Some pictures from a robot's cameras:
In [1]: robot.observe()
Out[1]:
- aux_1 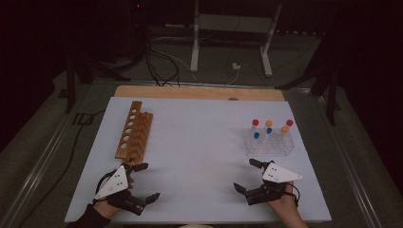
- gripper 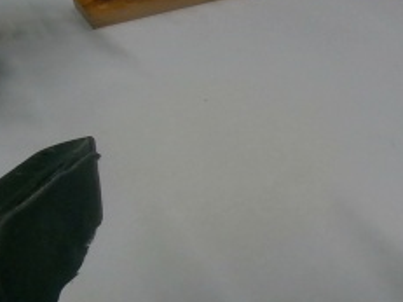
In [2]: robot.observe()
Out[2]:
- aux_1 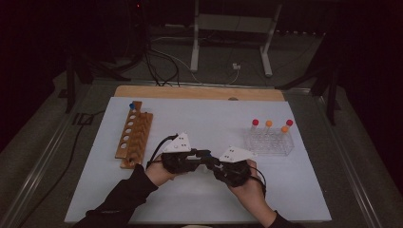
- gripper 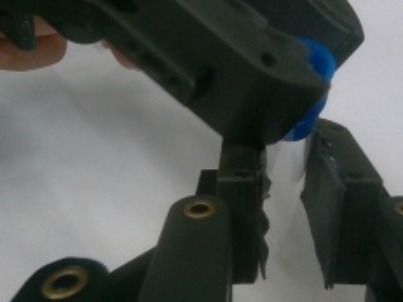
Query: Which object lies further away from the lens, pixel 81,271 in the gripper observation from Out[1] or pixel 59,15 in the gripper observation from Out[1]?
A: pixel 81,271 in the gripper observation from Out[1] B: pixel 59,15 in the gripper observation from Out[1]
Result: B
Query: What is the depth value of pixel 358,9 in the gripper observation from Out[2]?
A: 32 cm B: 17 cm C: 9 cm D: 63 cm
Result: A
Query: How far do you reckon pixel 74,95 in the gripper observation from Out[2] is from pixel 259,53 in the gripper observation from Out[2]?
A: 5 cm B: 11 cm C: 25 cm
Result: C
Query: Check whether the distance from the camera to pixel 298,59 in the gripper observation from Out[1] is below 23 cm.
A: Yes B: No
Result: B
